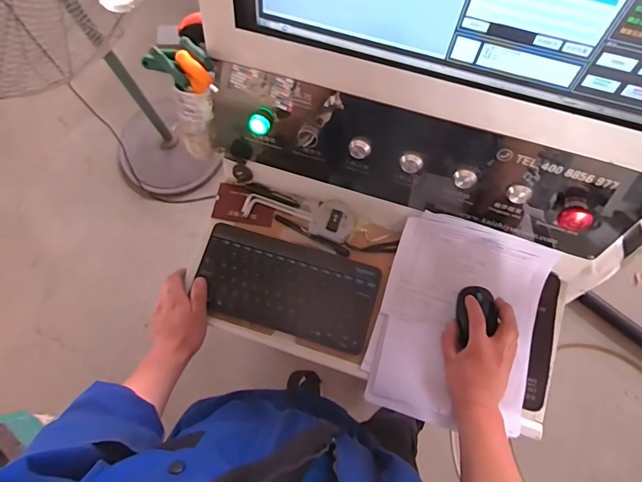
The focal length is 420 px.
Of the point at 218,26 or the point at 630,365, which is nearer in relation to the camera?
the point at 218,26

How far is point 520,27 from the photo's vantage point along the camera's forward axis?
418mm

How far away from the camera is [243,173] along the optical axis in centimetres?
68.9

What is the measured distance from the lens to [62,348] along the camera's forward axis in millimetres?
1501

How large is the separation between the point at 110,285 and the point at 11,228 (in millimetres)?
539

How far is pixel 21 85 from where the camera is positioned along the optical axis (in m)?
0.957

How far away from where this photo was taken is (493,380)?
564 mm

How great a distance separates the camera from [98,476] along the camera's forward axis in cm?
37.2

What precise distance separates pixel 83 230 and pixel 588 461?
2.049m

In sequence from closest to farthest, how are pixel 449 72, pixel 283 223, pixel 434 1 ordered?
1. pixel 434 1
2. pixel 449 72
3. pixel 283 223

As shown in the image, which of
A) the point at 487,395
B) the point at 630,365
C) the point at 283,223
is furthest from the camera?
the point at 630,365

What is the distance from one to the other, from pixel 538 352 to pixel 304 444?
405 millimetres

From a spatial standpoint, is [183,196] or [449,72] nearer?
[449,72]

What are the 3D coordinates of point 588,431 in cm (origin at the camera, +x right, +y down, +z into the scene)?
(92.1, 65.8, 143.3)

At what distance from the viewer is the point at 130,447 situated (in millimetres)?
428

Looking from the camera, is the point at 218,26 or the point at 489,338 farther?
the point at 489,338

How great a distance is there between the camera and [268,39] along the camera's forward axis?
0.514 metres

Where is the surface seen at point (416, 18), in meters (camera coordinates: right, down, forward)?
(0.103, -0.240, 0.448)

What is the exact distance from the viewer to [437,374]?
2.033 feet

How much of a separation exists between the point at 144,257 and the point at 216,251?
1.075 m

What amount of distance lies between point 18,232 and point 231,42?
5.486 feet

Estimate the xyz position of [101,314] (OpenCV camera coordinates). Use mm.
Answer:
(-815, 273, 1545)

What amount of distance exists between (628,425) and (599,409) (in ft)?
0.354
